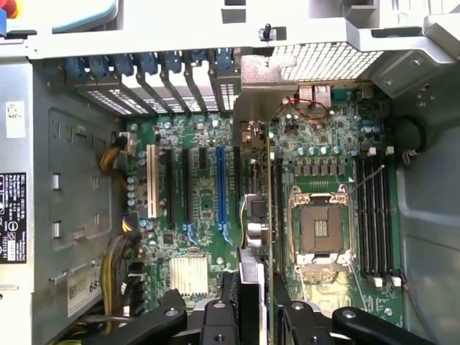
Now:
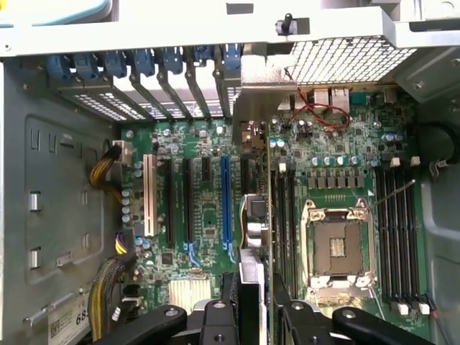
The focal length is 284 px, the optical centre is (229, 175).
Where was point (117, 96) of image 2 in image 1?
[124, 92]
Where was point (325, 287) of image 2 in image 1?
[309, 264]
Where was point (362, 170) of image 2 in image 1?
[343, 159]
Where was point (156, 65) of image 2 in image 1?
[159, 65]
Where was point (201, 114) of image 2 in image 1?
[199, 109]
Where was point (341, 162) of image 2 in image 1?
[324, 152]
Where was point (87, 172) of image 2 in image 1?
[97, 159]
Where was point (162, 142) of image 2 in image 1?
[164, 134]
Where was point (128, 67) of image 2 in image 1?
[134, 67]
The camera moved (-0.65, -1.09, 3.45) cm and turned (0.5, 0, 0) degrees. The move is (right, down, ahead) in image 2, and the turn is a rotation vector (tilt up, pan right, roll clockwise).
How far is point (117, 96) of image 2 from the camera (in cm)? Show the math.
In image 1: (124, 92)
Lens distortion: small
Without the rotation = (124, 92) rotated by (-0.5, 0, 0) degrees = (124, 95)
Shift in x = 124 - 117 = 7 px, too small to triangulate
Estimated depth: about 23.0 cm
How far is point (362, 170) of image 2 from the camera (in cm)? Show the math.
In image 1: (343, 159)
Lens distortion: small
Without the rotation = (343, 159) rotated by (-0.5, 0, 0) degrees = (343, 161)
Shift in x = 343 - 362 = -19 px
Pixels from centre = 343 - 229 = 114 px
Depth = (focal length * move right - pixels from centre * move ahead) / shift = (284 * (-0.65) - 114 * 3.45) / (-19) = (-184.6 - 393.3) / (-19) = -577.9 / (-19) = 30.4 cm
